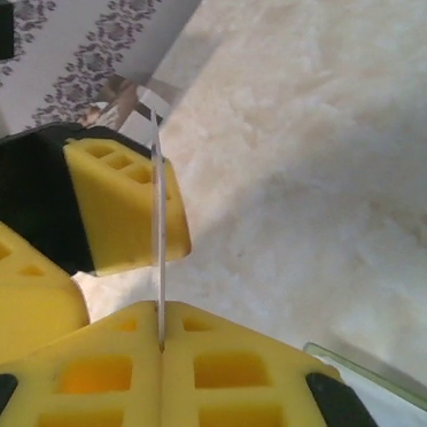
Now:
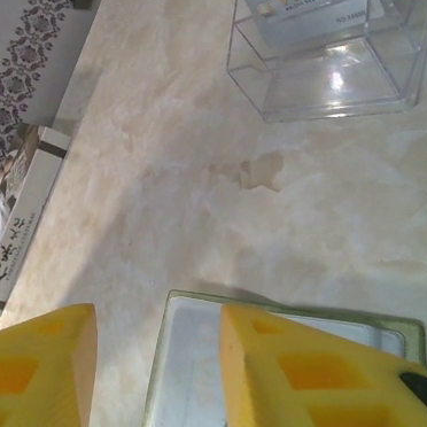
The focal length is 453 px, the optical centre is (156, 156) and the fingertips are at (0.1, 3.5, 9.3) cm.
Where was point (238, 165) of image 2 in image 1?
[418, 217]
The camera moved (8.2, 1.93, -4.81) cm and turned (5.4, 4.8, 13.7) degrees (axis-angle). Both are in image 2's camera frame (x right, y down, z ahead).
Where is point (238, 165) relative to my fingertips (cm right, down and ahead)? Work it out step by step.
Match in image 1: (418, 217)
Lens distortion: small
Corrected for the turn = (418, 217) rotated by (-5.4, -4.8, -13.7) degrees = (384, 199)
Shift in x = 384 - 238 = 146 px
Pixels from centre = 384 - 156 = 228 px
Depth = (focal length * move right - pixels from centre * move ahead) / shift = (453 * 8.2 - 228 * (-4.81)) / 146 = (3714.6 - (-1096.68)) / 146 = 4811.28 / 146 = 33.0 cm
Right of the camera = (x - centre x) * depth / focal length = (238 - 156) * 33.0 / 453 = 6.0 cm
Down from the camera = (y - centre y) * depth / focal length = (165 - 156) * 33.0 / 453 = 0.7 cm
Offset = (right, down, depth) - fingertips = (6.0, 0.7, 33.0) - (0.1, 3.5, 9.3) = (5.9, -2.8, 23.7) cm
If I closed now, would that point be between the fingertips? no
